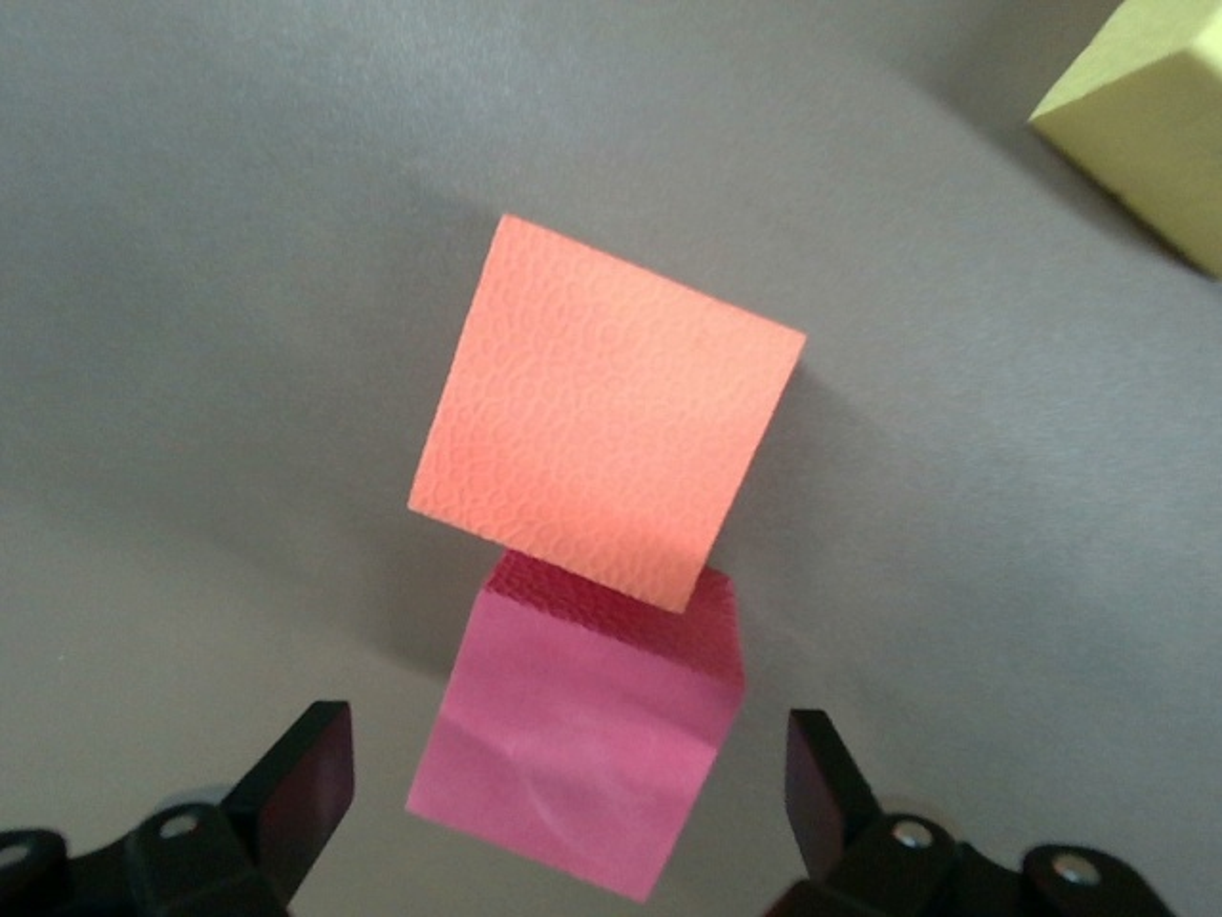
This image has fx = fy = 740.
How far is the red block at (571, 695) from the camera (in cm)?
15.7
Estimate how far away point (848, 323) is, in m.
0.19
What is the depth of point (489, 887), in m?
0.24
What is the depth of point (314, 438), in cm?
21.0
